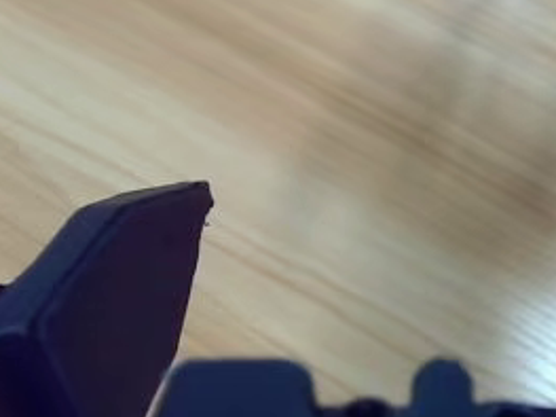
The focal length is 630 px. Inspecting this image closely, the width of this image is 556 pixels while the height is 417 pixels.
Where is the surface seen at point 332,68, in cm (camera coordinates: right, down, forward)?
(2.5, -6.5, 29.5)

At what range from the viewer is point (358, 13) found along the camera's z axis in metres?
0.293

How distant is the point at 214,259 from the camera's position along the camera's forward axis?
30.7 cm

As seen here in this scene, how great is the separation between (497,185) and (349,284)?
0.263 ft

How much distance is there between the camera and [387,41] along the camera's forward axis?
28.7cm

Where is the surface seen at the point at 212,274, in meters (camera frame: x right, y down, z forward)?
(-0.029, 0.030, 0.307)

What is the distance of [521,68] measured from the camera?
0.870ft

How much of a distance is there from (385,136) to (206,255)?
3.93 inches

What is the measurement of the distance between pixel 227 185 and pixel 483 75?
0.421ft

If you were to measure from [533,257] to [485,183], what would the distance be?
0.039m

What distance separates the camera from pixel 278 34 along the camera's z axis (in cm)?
30.5

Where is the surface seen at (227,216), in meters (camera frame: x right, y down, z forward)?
(-0.022, 0.004, 0.306)

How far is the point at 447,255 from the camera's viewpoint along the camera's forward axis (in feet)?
0.885

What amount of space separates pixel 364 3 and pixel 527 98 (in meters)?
0.088

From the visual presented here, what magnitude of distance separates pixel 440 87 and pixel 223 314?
0.144 m

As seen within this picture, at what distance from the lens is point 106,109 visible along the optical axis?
1.087 feet

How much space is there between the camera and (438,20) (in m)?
0.280

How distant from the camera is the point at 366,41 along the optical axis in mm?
290
